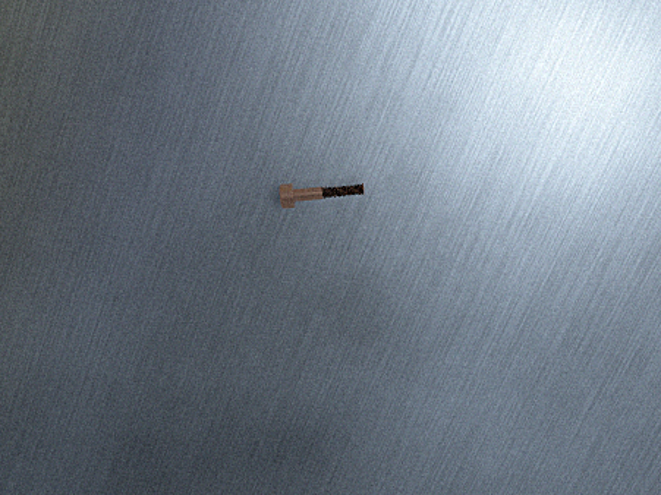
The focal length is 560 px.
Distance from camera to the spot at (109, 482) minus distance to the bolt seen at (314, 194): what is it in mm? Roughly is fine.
35 mm.
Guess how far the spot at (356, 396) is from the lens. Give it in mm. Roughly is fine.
237 mm.
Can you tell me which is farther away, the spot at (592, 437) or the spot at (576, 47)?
The spot at (592, 437).
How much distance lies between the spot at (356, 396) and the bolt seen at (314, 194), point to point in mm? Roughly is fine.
88 mm.
